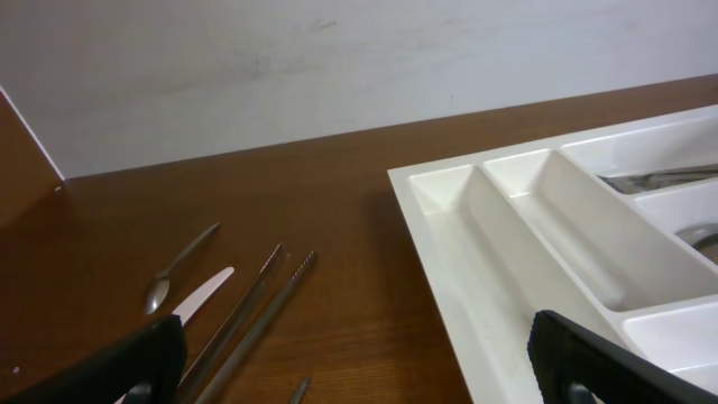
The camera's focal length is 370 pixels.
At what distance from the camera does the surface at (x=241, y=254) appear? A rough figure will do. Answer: around 16 in
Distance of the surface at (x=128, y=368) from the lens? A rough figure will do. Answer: around 3 in
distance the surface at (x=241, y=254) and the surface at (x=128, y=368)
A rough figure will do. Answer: around 13 in
